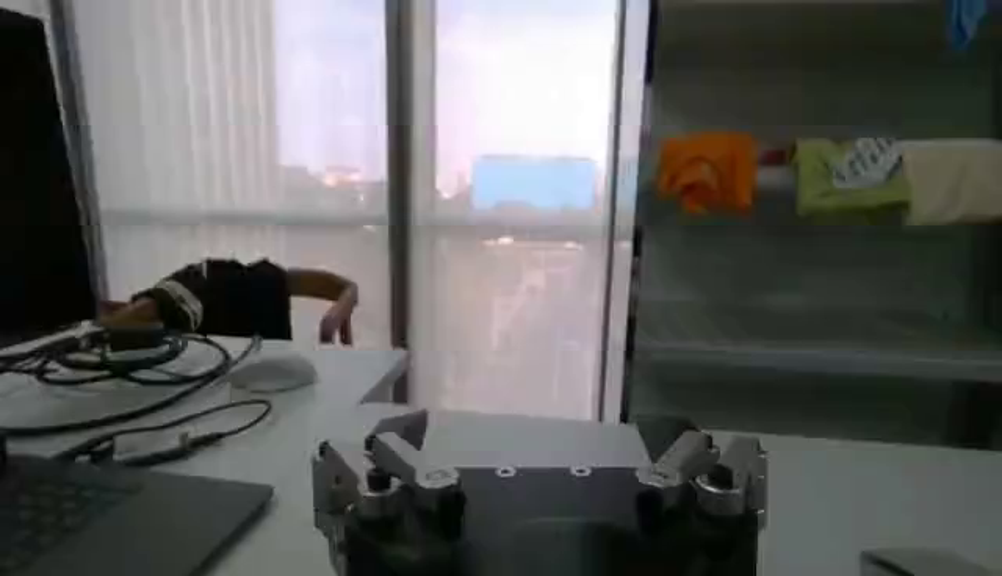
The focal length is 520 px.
Q1. Looking at the picture, what's the actual width of the cloth located at (708, 160)?
A1. 18.1 centimetres

Q2. Please tell me the depth of the cloth located at (708, 160) as seen from the camera.
A2. 99.5 centimetres

